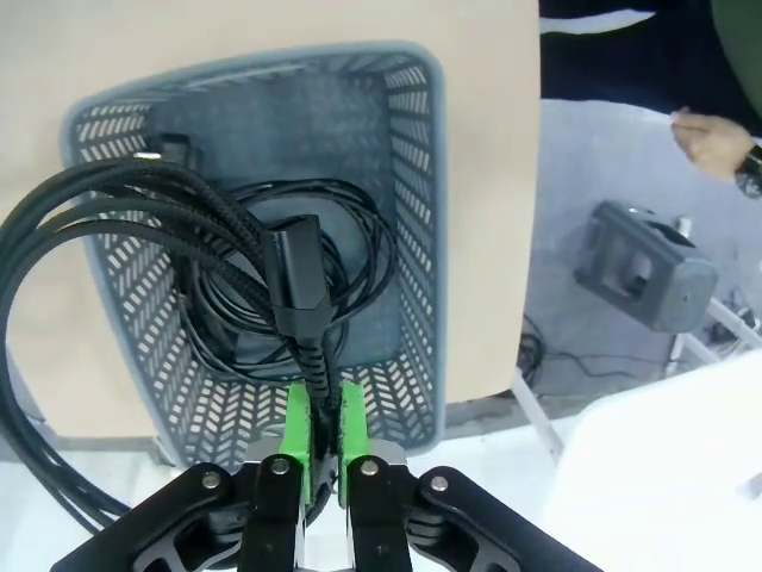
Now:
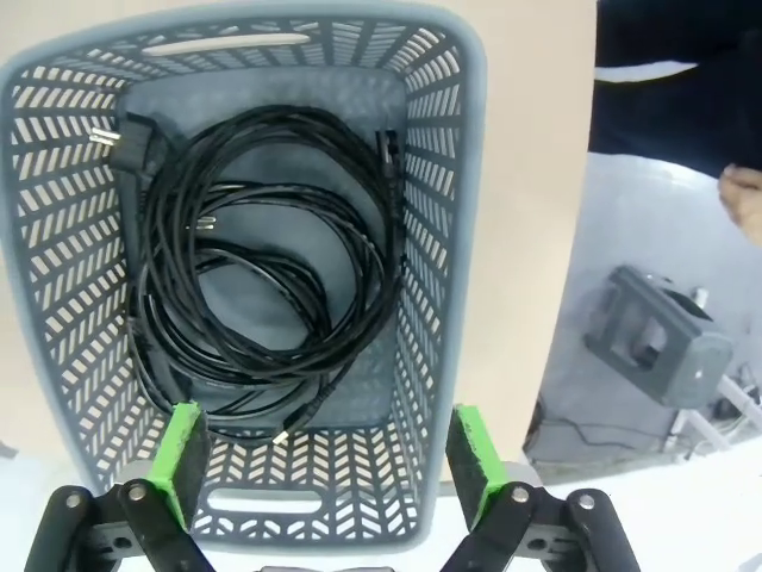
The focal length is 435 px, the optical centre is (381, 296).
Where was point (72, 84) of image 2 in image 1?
[115, 114]
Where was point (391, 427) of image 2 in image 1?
[403, 357]
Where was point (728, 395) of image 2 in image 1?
[718, 317]
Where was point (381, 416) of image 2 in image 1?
[394, 350]
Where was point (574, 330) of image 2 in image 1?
[563, 267]
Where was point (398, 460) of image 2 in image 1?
[412, 382]
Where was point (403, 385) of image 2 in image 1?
[409, 319]
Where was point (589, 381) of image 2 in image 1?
[584, 314]
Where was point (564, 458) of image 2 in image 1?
[569, 390]
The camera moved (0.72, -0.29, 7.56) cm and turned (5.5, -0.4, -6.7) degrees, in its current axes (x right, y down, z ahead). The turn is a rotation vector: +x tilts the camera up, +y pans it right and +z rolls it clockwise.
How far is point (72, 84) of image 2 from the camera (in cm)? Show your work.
In image 1: (115, 114)
Lens distortion: too large to triangulate
Estimated depth ≈ 17.7 cm
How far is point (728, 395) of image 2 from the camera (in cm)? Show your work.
In image 1: (718, 317)
Lens distortion: too large to triangulate
Estimated depth ≈ 113.6 cm
